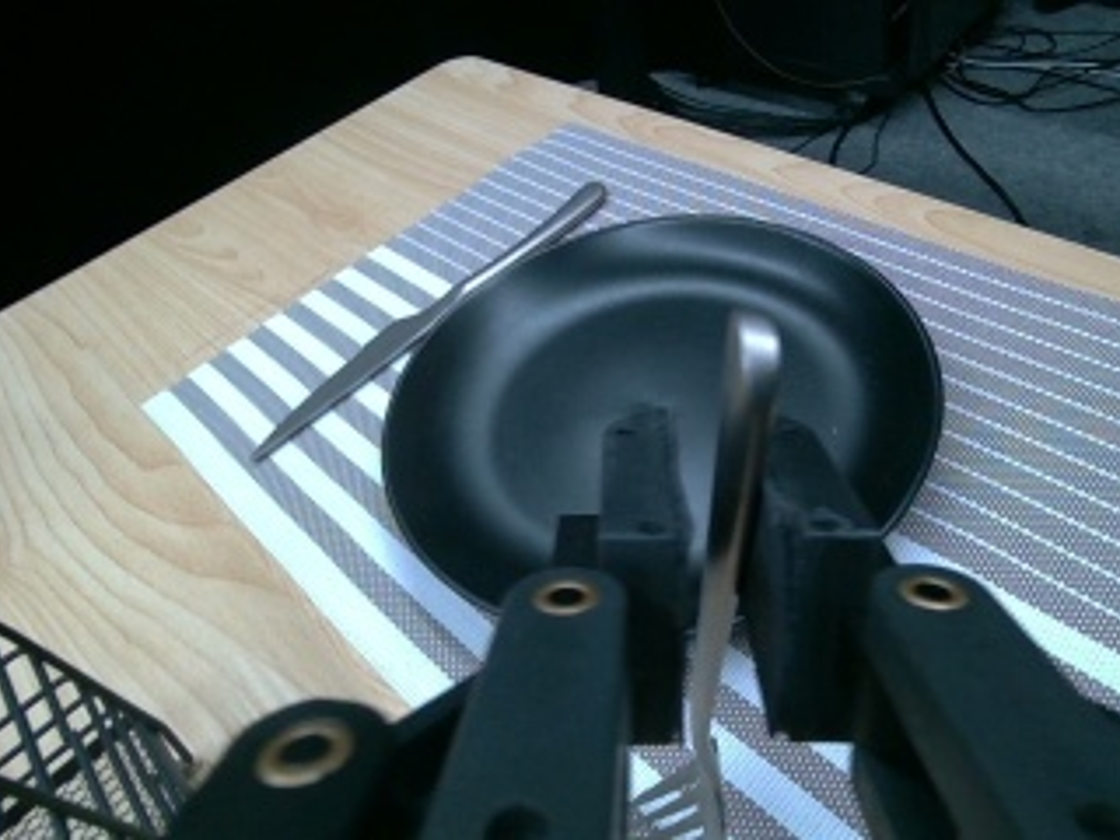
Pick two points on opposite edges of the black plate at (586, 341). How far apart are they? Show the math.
Real size ≈ 21.1 cm
Opposite edges: (381, 449), (928, 342)
Size in the image = sqrt((928 - 381)^2 + (449 - 342)^2) = 557 px
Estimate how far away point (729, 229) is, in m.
0.34
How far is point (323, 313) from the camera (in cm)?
40.1
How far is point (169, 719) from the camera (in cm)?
26.4
